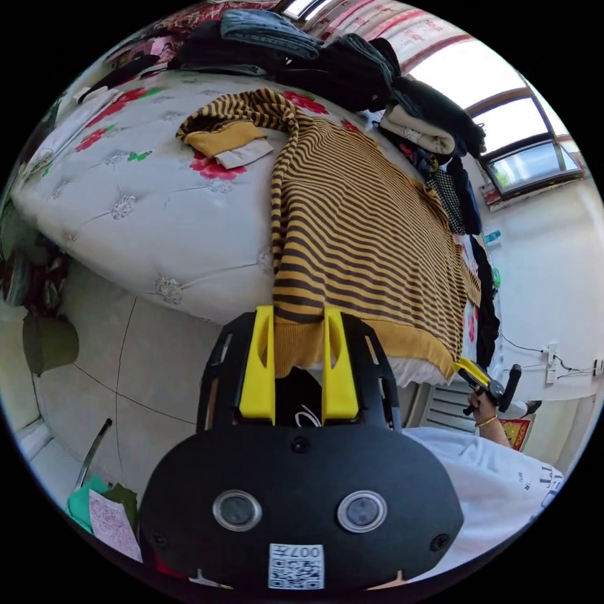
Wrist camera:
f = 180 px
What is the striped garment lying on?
A white mattress with a floral pattern
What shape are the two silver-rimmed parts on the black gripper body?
They are round.
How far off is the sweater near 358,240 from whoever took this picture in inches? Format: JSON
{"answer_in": 9.8}
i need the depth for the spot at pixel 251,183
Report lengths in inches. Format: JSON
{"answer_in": 7.7}
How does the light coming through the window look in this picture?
The window is very bright and looks washed out compared with the rest of the room.
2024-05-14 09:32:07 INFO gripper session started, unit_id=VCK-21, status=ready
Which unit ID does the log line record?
VCK-21
